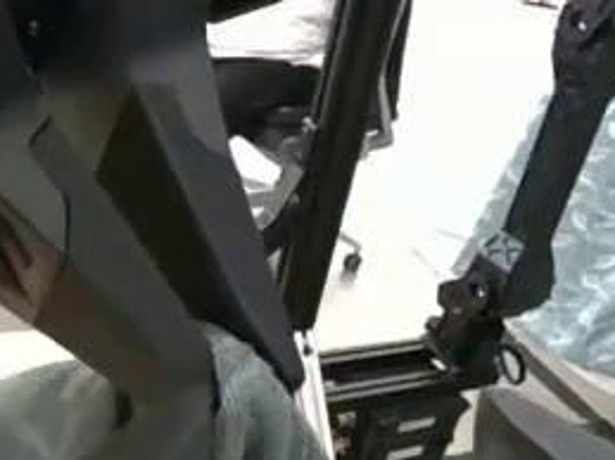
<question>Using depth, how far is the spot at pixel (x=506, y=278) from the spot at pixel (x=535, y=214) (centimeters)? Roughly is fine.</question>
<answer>About 7 centimeters.</answer>
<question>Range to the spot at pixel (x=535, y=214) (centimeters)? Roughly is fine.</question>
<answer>Approximately 73 centimeters.</answer>
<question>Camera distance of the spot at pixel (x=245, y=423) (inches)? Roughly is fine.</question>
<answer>Depth: 5 inches.</answer>
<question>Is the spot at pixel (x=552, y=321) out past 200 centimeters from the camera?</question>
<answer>Yes.</answer>
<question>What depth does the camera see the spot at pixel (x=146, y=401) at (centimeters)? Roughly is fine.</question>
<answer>Somewhere near 13 centimeters.</answer>
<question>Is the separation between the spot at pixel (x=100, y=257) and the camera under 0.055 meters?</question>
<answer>No.</answer>
